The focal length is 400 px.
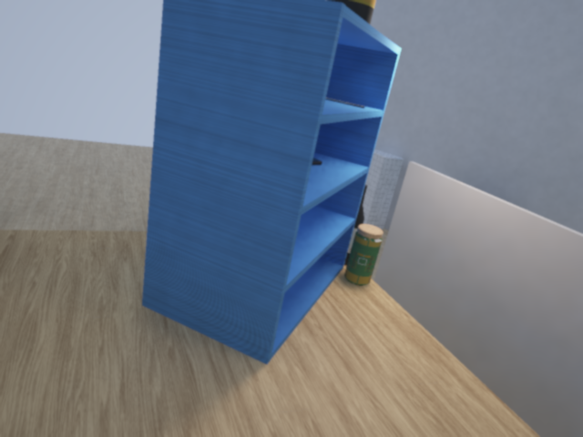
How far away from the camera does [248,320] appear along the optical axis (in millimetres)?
694

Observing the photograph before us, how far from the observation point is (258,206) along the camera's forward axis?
24.78 inches

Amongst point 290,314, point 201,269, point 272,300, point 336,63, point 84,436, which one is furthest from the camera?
point 336,63

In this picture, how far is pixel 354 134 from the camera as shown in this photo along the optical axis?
3.268 feet

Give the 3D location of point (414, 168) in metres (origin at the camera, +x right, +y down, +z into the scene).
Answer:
(0.413, -0.166, 1.350)

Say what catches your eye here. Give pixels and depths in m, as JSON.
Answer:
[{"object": "jar", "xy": [363, 254], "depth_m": 1.003}]

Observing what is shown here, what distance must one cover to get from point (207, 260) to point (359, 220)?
1.696ft

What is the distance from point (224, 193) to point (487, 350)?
0.863 metres

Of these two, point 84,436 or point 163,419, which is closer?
point 84,436

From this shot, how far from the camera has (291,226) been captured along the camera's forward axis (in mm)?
615

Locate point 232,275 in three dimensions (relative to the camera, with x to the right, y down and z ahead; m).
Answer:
(-0.100, 0.097, 0.684)

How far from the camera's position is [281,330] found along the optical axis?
2.562 ft

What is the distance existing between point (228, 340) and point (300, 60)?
0.484 metres

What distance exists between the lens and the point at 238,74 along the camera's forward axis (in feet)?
1.926

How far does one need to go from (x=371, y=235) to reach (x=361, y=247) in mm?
40

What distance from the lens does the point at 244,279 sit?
676 mm

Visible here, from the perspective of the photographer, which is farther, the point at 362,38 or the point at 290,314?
the point at 290,314

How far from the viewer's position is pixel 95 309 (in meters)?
0.755
